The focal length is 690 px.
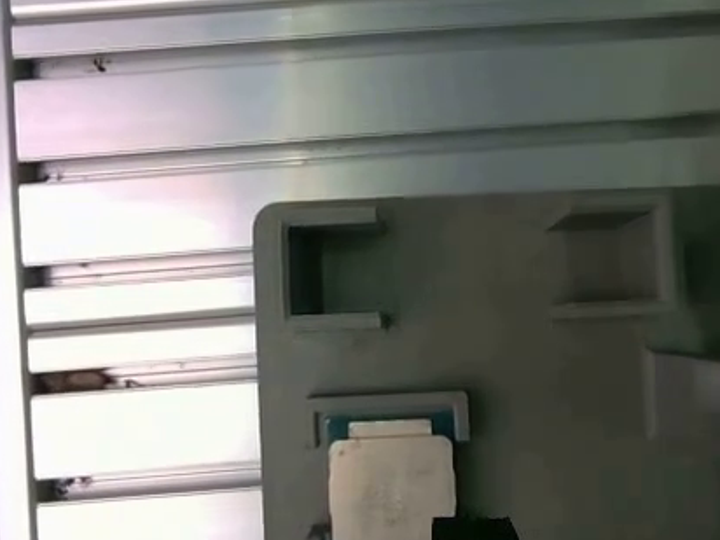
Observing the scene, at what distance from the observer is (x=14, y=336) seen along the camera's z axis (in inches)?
10.66

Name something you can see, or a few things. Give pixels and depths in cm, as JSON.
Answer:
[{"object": "chip", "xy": [390, 498], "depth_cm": 23.5}]

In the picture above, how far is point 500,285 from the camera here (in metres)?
0.25

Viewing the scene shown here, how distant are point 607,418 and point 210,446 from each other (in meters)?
0.15

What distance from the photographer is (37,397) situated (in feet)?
0.88

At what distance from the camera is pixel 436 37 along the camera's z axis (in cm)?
26.6

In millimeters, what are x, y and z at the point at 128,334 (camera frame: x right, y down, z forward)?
(-86, 24, 268)

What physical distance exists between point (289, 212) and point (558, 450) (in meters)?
0.13

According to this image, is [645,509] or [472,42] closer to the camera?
[645,509]

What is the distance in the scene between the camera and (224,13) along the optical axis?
272mm

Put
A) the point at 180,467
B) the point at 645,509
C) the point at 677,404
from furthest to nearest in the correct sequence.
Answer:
the point at 180,467 → the point at 645,509 → the point at 677,404

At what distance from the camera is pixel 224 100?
0.27 m

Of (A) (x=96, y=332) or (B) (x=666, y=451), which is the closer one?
(B) (x=666, y=451)

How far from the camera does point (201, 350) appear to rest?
26.5 cm

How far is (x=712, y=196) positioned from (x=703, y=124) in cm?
3.0

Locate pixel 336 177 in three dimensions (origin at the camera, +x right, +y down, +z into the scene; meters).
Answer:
(-0.008, -0.035, 0.265)

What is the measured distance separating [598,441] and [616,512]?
27 millimetres

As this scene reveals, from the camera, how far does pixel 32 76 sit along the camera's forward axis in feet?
0.92
